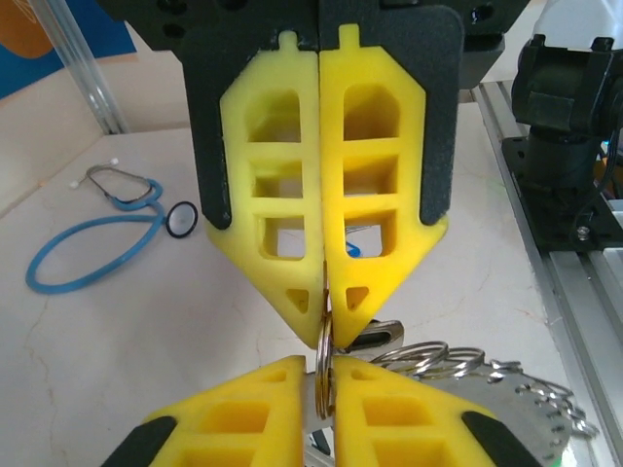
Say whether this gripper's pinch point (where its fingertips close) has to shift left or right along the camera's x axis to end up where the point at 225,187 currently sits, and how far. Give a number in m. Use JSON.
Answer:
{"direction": "left", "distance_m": 0.019}

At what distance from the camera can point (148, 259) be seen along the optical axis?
0.43m

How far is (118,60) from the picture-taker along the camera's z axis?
742 mm

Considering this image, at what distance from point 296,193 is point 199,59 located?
3.1cm

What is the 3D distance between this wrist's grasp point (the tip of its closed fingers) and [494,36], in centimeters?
10.0

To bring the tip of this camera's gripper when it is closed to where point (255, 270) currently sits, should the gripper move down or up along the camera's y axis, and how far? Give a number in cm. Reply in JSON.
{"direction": "up", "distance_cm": 2.7}

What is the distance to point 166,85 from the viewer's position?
0.75 m

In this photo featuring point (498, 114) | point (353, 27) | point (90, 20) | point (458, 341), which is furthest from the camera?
point (90, 20)

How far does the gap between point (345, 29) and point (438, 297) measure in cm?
28.8

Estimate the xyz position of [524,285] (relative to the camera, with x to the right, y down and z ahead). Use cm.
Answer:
(17.5, 4.4, 31.4)

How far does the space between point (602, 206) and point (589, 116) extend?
10.3 cm

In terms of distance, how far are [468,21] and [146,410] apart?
31.8cm

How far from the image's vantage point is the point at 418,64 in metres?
0.07

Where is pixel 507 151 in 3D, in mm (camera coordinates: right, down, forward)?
(236, -99, 460)

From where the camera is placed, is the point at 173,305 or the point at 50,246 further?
the point at 50,246

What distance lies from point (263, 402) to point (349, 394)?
1.6cm

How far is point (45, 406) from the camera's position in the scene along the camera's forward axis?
1.011ft

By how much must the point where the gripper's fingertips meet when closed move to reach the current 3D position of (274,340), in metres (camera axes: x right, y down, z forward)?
(-0.032, 0.054, 0.225)

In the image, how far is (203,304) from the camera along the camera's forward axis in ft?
1.19

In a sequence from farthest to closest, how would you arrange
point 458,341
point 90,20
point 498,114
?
point 90,20 → point 498,114 → point 458,341

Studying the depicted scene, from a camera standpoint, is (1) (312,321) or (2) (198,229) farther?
(2) (198,229)

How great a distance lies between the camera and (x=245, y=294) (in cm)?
36.4

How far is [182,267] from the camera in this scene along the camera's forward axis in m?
0.41

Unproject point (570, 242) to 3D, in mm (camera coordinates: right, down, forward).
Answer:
(227, 9, 332)

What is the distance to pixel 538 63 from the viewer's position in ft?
1.04

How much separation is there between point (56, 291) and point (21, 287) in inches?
2.25

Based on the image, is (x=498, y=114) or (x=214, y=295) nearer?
(x=214, y=295)
